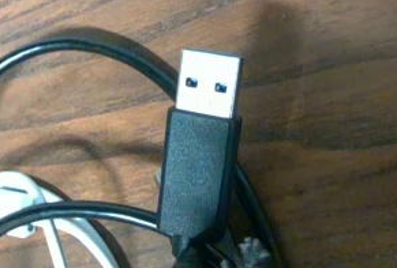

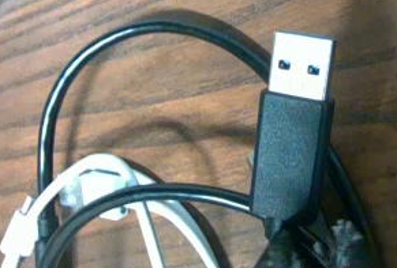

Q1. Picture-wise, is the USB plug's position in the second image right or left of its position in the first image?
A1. Right

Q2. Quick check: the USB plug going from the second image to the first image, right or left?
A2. Left

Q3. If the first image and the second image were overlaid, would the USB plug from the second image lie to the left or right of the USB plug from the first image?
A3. Right

